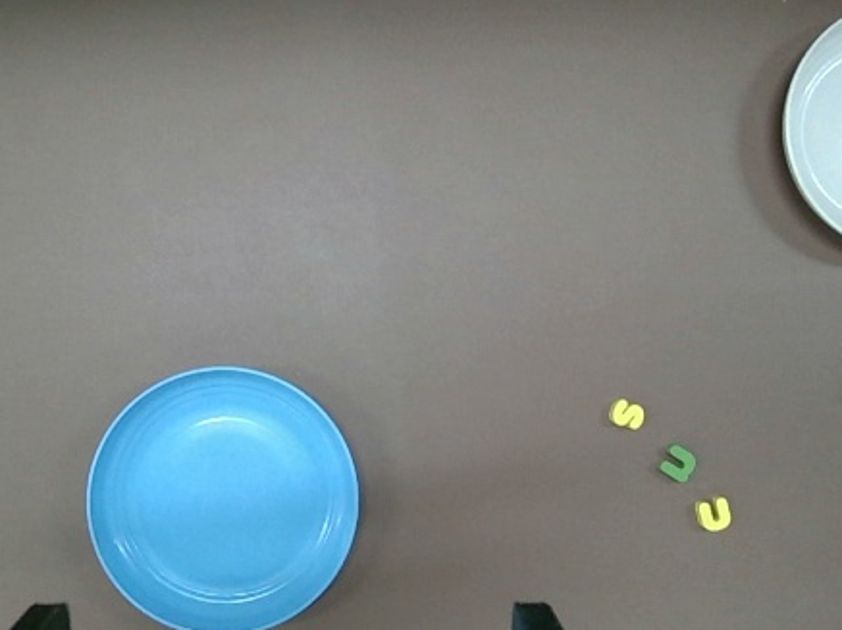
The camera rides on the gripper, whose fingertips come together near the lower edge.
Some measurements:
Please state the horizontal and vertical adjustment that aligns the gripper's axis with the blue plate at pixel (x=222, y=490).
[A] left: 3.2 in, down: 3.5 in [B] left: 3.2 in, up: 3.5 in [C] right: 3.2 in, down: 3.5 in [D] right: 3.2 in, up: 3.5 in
[A]
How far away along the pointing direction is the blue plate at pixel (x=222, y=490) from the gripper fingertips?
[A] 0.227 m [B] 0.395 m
[B]
